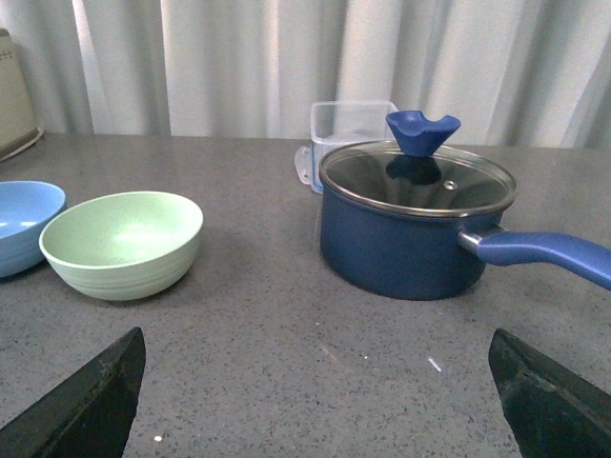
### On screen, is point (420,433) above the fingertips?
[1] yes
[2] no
[2] no

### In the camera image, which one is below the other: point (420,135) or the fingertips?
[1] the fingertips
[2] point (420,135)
[1] the fingertips

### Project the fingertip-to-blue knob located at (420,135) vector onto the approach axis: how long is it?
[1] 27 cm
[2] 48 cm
[1] 27 cm

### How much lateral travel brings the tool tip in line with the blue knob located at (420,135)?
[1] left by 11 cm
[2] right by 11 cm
[2] right by 11 cm

